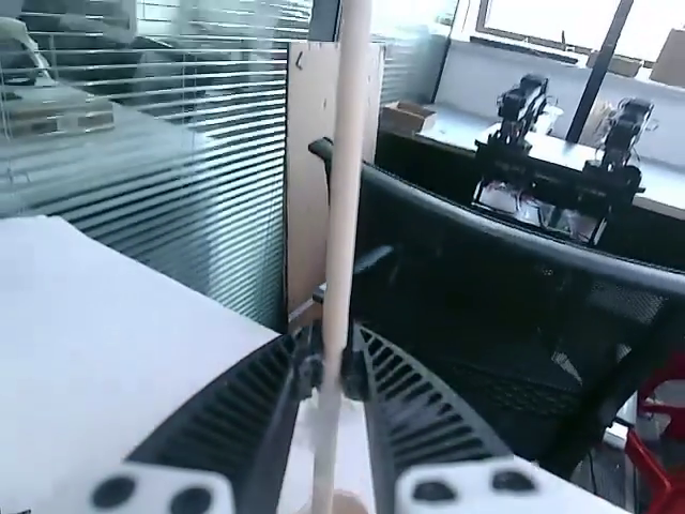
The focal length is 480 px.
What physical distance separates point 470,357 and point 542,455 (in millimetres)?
193

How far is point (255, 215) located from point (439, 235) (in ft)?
2.67

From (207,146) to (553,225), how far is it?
0.94 m

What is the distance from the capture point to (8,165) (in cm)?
77.7

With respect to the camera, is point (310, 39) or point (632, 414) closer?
point (632, 414)

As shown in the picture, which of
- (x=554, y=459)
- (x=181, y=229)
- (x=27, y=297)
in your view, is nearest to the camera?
(x=27, y=297)

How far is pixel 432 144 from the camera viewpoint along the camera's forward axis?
1.55 meters

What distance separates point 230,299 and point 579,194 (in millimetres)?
951

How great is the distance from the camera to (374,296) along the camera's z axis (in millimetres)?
715

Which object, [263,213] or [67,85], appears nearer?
[67,85]

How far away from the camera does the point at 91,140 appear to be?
0.88 m

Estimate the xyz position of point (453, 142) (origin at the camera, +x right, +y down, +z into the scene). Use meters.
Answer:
(0.315, -0.362, 1.527)

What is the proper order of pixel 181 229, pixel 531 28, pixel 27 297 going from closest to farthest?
1. pixel 27 297
2. pixel 181 229
3. pixel 531 28

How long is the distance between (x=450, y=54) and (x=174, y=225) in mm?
1460

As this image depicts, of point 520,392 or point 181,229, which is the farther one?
point 181,229

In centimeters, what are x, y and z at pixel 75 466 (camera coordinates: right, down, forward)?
(-21.5, 16.1, 37.3)

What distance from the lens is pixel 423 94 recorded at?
1.95 metres

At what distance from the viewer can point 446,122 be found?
1.75 m

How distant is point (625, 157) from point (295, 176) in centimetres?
75.7

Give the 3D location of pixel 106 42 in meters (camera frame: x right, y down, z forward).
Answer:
(-0.437, -0.380, 0.855)

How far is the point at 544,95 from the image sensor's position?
1.18 m

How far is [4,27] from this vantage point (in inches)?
28.47

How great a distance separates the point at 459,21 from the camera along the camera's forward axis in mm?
1993
